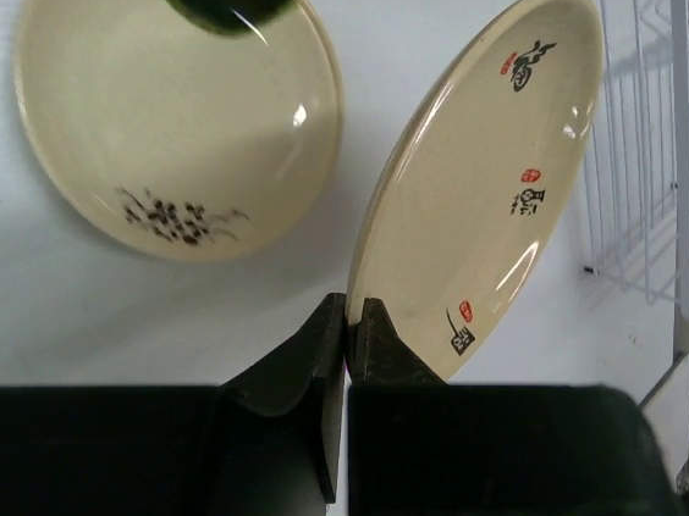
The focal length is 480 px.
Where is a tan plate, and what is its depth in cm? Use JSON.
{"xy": [187, 138], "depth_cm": 23.7}
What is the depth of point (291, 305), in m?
0.297
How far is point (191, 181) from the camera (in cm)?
24.0
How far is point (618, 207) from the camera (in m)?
0.546
